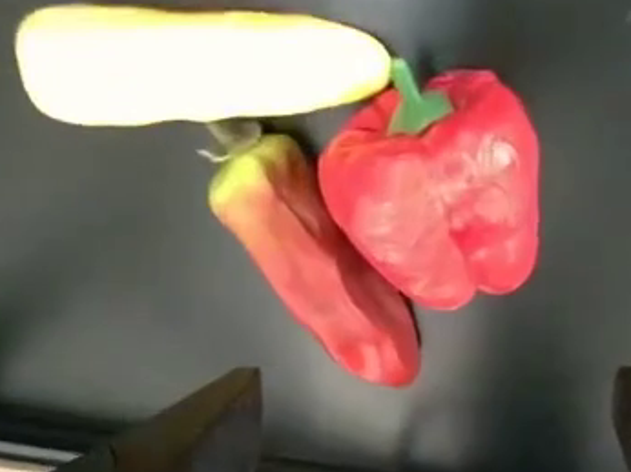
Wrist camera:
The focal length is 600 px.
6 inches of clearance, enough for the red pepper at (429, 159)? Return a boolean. True
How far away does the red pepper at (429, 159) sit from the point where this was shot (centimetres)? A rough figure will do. 17 centimetres
